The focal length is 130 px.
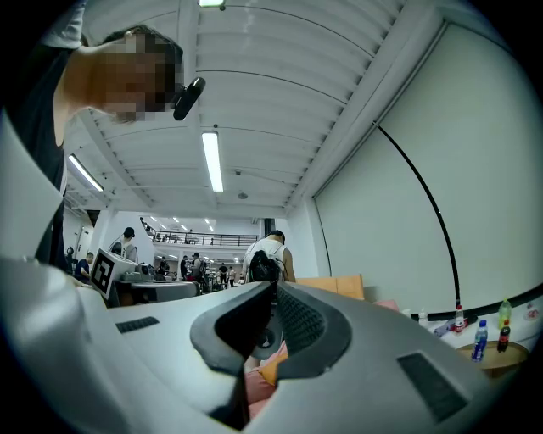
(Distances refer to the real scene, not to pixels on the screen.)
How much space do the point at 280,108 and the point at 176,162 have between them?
77.50 inches

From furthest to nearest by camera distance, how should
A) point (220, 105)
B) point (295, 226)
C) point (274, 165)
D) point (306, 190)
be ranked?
point (295, 226) > point (306, 190) > point (274, 165) > point (220, 105)

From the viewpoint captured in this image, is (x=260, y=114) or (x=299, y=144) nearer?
(x=260, y=114)

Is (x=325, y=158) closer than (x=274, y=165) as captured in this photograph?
Yes

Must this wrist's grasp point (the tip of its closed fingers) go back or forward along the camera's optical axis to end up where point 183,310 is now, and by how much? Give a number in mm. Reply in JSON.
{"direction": "back", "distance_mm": 57}

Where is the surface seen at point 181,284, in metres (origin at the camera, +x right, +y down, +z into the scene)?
(-0.128, 0.094, 0.146)

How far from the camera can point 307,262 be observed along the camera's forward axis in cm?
238.6

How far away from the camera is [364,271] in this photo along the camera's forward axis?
1366mm

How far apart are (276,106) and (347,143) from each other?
3.560 ft

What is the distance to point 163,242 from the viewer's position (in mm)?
3745

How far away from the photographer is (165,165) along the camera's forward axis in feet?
6.296

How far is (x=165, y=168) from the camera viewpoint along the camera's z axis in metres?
1.967

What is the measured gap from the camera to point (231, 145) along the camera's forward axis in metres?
1.778

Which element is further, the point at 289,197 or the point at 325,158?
the point at 289,197

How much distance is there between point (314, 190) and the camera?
8.229ft

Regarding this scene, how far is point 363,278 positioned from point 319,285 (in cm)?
71.7

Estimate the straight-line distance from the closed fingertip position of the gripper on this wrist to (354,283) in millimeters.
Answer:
1650

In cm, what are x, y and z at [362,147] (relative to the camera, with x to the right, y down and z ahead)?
(123.7, -96.4, 140.3)

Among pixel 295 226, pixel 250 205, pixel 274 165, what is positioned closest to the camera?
pixel 274 165

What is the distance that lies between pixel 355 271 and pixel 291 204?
2.119 meters

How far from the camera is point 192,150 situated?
1.753m

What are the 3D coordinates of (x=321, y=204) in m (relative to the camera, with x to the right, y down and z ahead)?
(0.972, -0.263, 2.400)

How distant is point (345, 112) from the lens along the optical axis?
1284 millimetres

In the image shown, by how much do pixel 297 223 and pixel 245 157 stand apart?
183.3 cm

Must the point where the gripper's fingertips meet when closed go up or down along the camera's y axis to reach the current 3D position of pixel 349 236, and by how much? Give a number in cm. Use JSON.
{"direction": "down", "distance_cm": 22.3}

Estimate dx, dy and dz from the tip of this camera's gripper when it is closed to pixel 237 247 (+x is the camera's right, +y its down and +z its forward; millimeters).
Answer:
(-1188, 931, 4067)

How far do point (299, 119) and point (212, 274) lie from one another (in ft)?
15.420
